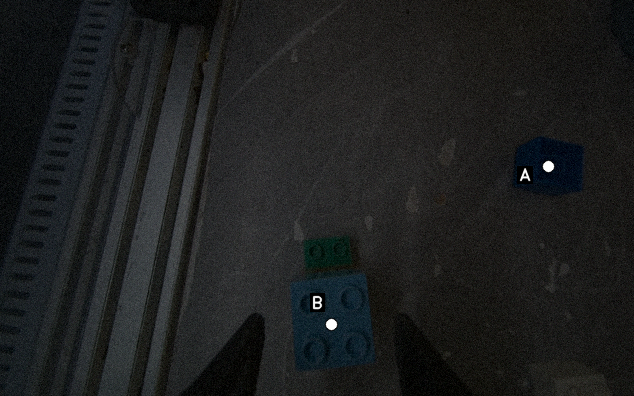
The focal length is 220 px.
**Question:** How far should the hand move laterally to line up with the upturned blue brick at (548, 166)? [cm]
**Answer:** right 15.9

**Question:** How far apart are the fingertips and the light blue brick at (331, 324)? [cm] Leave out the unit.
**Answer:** 0.8

